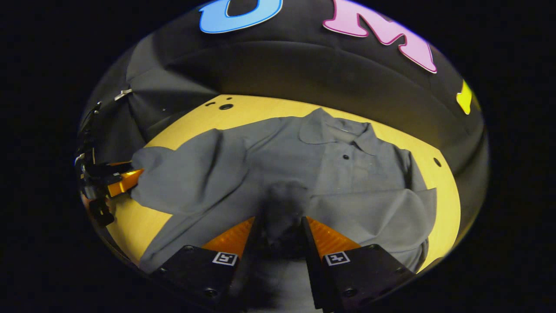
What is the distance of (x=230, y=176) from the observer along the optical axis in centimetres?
21.0

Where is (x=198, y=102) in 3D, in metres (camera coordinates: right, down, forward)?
(-0.332, -0.269, 0.461)

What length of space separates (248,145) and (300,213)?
6.86 inches

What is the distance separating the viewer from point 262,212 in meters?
0.176

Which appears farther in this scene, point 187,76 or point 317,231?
point 187,76

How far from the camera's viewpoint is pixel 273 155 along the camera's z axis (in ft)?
0.848

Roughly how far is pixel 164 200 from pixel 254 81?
0.482 meters

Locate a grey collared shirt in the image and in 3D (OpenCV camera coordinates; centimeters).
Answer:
(347, 174), at (12.5, 2.9, 23.1)

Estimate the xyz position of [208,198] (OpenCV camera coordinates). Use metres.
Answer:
(-0.101, 0.062, 0.177)

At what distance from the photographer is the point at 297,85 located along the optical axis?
40.0cm

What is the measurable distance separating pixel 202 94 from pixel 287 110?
0.357m

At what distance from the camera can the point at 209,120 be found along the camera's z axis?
1.217 feet

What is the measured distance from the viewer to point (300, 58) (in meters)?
0.296

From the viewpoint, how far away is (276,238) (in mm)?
147

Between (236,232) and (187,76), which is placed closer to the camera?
(236,232)

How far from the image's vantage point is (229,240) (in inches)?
3.56

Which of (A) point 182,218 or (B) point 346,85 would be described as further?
(B) point 346,85

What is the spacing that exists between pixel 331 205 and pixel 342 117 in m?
0.343
